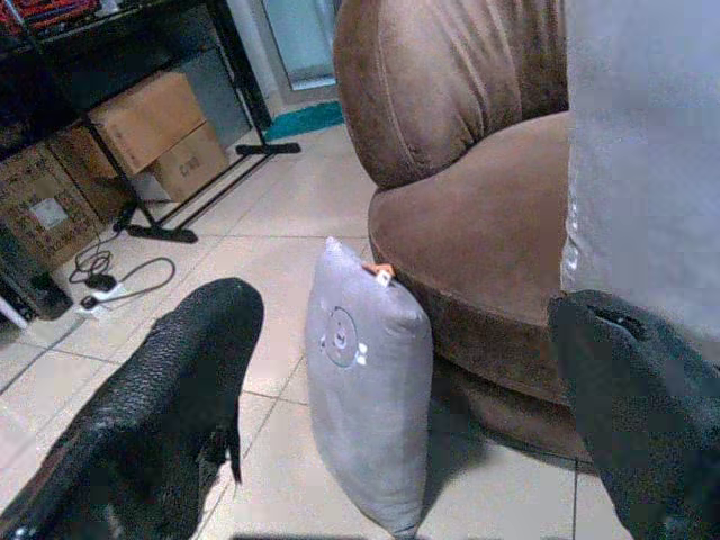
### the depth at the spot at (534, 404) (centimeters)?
60.2

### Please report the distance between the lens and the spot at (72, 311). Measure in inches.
57.0

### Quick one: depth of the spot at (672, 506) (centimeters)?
6.6

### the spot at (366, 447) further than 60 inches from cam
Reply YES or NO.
NO

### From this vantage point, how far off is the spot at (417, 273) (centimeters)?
59.3

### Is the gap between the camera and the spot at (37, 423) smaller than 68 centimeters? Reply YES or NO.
NO

